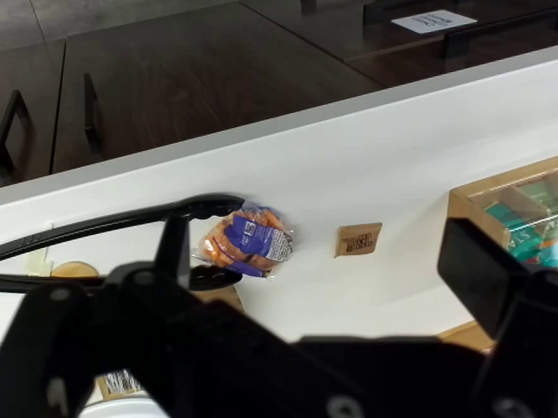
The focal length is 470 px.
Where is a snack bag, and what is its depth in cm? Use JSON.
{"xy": [245, 245], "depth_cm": 51.0}
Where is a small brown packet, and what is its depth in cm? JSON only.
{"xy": [356, 243], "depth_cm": 59.9}
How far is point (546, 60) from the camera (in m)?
0.53
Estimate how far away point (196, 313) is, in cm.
9.6
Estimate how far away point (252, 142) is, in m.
0.47
